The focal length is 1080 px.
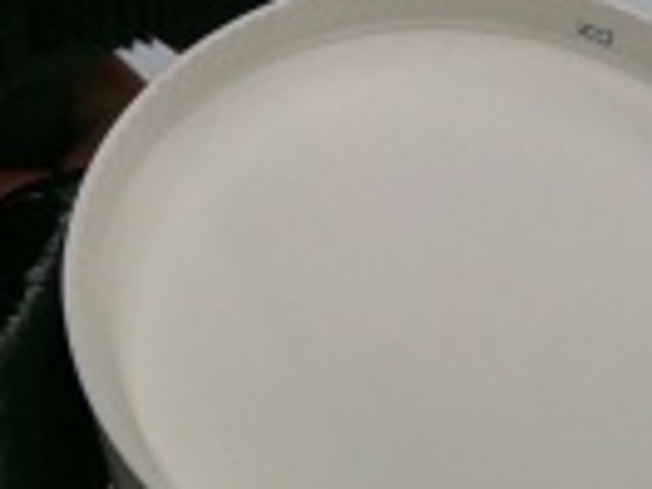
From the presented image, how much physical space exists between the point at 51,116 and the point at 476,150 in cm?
11.1

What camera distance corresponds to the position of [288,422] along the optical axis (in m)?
0.077

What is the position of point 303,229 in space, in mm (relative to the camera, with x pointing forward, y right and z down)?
(87, -2, -1)

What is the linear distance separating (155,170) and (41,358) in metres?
0.019

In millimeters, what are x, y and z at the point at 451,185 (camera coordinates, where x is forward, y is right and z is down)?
(89, 10, -5)

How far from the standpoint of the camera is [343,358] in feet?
0.261

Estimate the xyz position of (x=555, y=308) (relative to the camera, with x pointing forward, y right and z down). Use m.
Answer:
(0.081, 0.017, 0.005)

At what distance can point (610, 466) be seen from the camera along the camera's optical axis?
0.241 feet

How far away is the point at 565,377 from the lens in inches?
3.06

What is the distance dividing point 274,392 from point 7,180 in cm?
12.2

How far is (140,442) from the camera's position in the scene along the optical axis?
3.03 inches

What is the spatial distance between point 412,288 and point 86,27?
0.319ft

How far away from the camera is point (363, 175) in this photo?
0.090 m

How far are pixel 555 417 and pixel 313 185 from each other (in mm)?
28

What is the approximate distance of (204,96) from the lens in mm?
96

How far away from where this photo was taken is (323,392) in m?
0.078

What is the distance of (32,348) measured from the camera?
7.9cm
